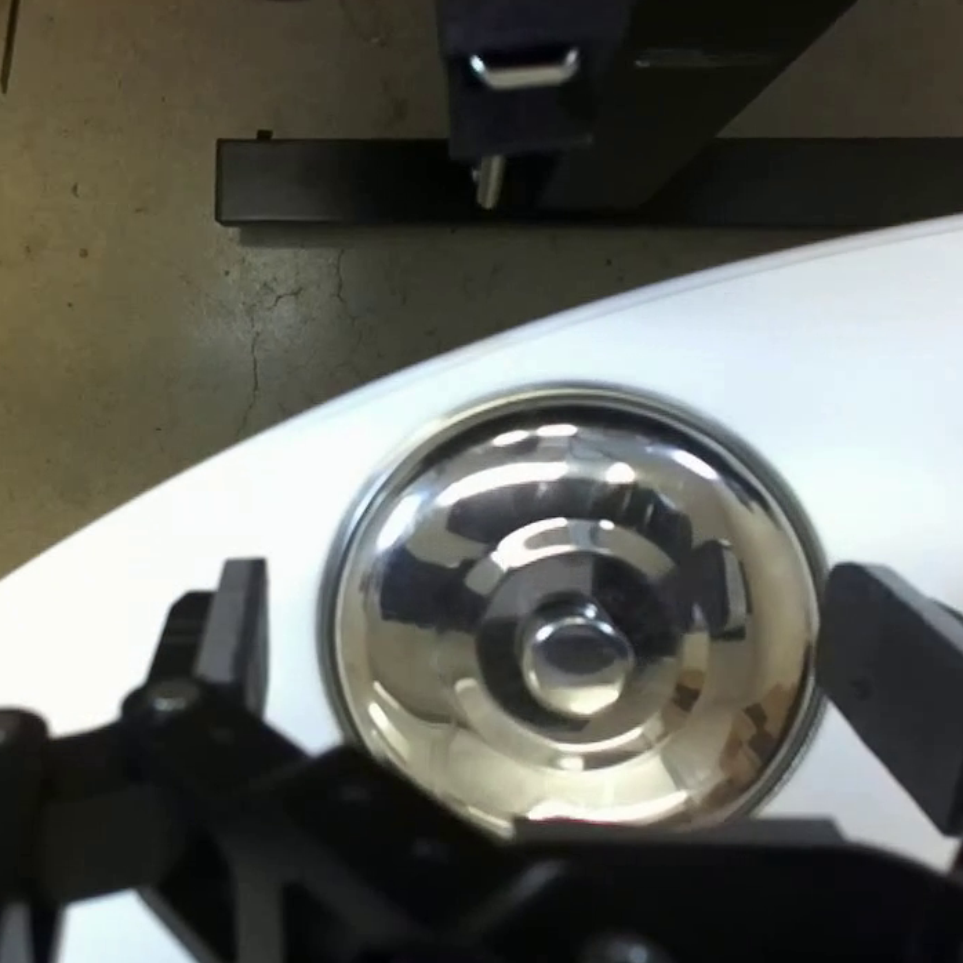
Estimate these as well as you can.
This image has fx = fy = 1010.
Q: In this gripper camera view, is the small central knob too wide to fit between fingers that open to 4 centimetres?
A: no
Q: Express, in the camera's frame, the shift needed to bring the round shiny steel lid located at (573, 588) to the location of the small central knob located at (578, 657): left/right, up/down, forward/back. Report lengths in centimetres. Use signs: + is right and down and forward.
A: [0.1, 1.2, 0.0]
